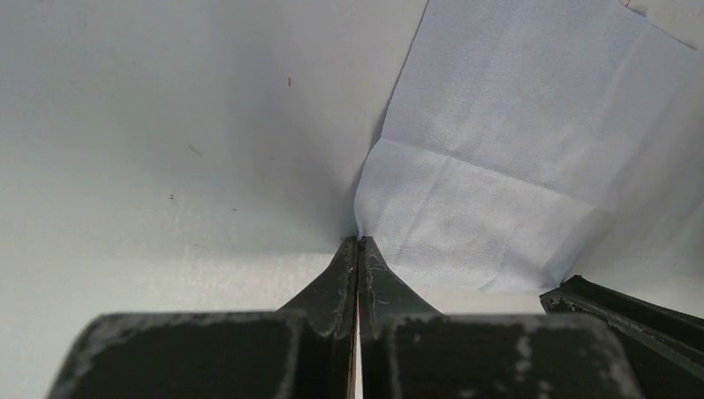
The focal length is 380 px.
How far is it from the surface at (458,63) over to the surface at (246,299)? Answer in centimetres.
roughly 11.8 cm
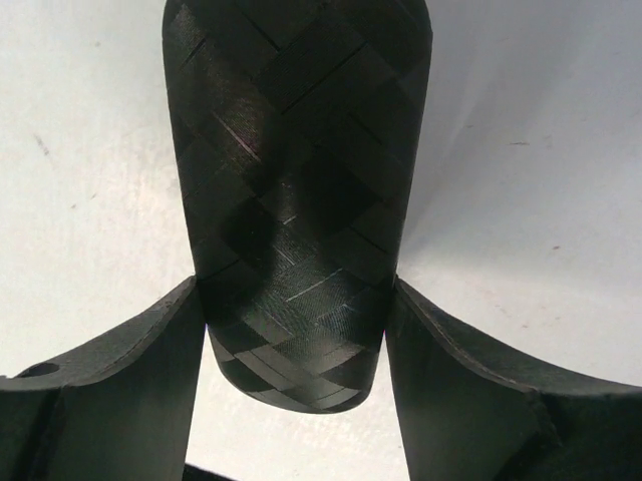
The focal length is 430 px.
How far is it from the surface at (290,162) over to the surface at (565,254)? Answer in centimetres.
roughly 10.6 cm
